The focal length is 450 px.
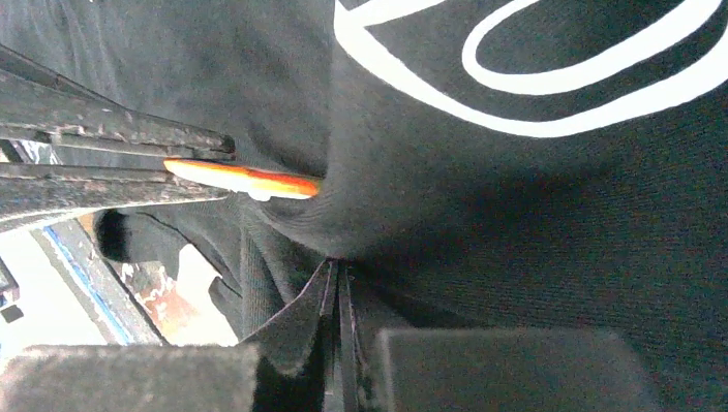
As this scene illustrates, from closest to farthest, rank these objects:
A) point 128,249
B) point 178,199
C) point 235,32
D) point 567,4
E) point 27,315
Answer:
1. point 567,4
2. point 178,199
3. point 235,32
4. point 128,249
5. point 27,315

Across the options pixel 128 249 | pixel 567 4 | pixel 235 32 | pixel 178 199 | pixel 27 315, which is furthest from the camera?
pixel 27 315

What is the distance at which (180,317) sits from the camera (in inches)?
10.60

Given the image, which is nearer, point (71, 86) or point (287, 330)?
point (287, 330)

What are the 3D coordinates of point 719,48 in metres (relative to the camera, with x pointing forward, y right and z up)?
(0.067, 0.051, 0.023)

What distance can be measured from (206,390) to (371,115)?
0.071m

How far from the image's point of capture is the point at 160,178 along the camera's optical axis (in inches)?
3.67

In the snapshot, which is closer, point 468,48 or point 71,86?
point 468,48

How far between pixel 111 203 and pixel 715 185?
0.108m

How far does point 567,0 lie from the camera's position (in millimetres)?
73

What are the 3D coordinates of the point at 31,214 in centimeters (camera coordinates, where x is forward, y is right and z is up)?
(7.9, -6.1, -0.2)

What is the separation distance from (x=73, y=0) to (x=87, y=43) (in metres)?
0.018

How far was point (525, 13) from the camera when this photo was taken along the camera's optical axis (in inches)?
2.99

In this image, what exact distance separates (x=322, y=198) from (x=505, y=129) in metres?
0.045

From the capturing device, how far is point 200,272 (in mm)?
218

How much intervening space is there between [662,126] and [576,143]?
0.50 inches

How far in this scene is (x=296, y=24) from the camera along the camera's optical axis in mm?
120

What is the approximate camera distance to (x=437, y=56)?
0.084 meters

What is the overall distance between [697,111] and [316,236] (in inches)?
3.40

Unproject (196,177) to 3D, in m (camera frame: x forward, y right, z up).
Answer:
(0.092, -0.035, 0.006)

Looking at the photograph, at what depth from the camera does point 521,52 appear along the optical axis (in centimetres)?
7.9

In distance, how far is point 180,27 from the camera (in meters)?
0.154

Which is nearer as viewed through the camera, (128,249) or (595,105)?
(595,105)
